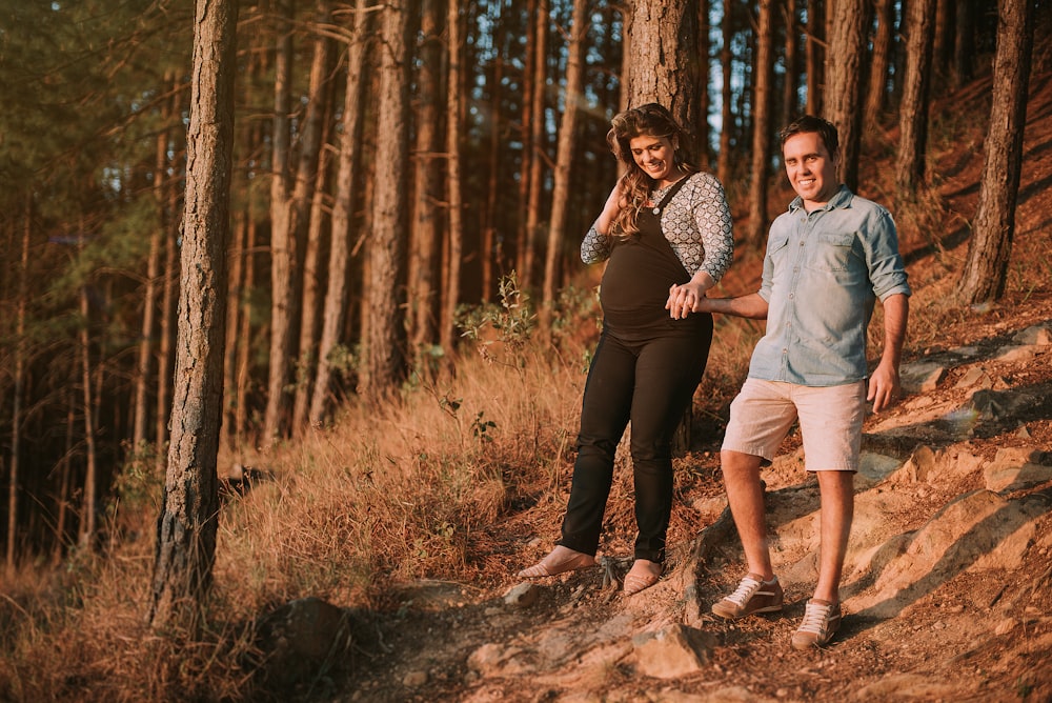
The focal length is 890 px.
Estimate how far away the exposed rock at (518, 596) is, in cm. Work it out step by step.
Endpoints: (503, 597), (538, 596)
True size: about 16.8 cm
Size in the image = sqrt((538 - 503)^2 + (597 - 596)^2) = 35 px
Distance = focal length * true size / size in the image = 890 * 16.8 / 35 = 427.2 cm
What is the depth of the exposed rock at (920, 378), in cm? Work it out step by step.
Endpoints: (899, 375), (947, 373)
True size: about 32.3 cm
Size in the image = sqrt((947 - 899)^2 + (375 - 373)^2) = 48 px
Distance = focal length * true size / size in the image = 890 * 32.3 / 48 = 598.9 cm
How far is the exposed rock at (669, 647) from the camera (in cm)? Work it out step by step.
Endpoints: (632, 641), (716, 641)
True size: about 33.6 cm
Size in the image = 716 - 632 = 84 px
Distance = focal length * true size / size in the image = 890 * 33.6 / 84 = 356.0 cm
